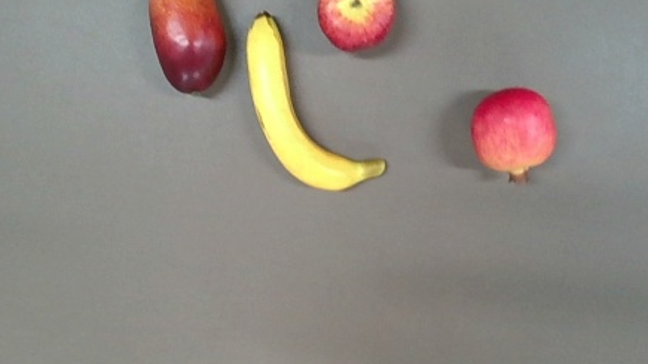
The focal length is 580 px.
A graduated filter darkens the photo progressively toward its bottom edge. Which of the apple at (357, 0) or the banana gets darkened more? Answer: the banana
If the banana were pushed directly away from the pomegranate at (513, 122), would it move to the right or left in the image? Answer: left
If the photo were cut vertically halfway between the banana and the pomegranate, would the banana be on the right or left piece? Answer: left
